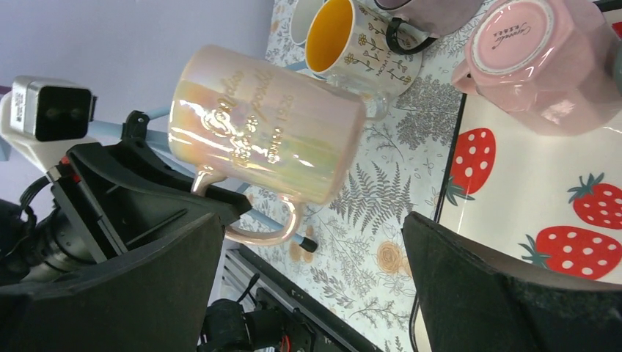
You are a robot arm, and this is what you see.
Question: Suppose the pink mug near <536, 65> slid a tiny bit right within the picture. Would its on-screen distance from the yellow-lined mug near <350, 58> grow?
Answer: yes

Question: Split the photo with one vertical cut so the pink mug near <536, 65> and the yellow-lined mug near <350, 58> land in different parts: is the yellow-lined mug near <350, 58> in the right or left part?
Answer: left

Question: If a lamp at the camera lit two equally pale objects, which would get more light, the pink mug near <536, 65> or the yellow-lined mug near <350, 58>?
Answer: the pink mug

